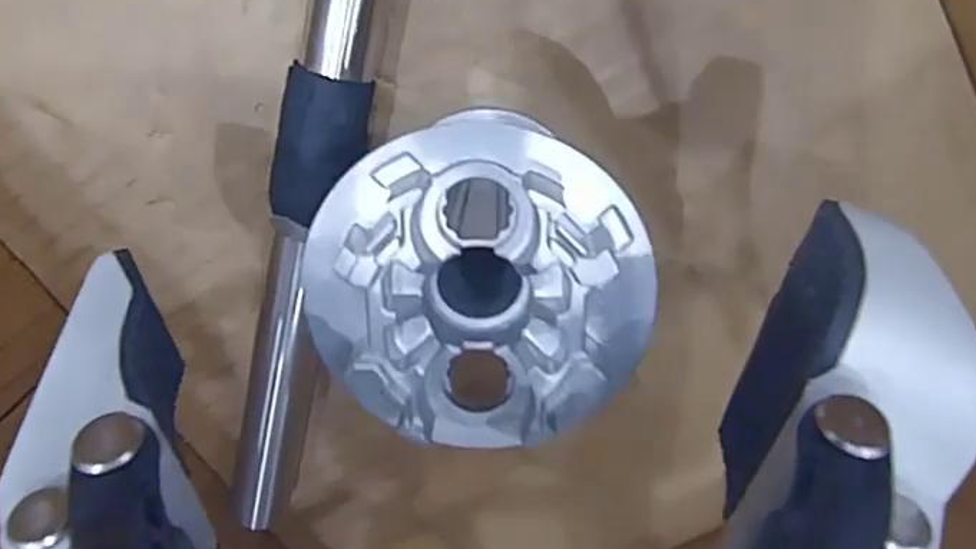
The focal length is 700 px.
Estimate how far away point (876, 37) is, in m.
0.15
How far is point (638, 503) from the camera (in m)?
0.20
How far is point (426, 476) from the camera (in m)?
0.19
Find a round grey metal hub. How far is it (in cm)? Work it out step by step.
Location: (480, 268)
Opposite edges: (365, 156), (594, 411)
Size in pixels = √((594 − 365)² + (411 − 156)²) = 343 px
Actual size ≈ 5.8 cm
Depth = focal length × actual size ÷ size in pixels = 700 × 5.8 ÷ 343 = 11.8 cm
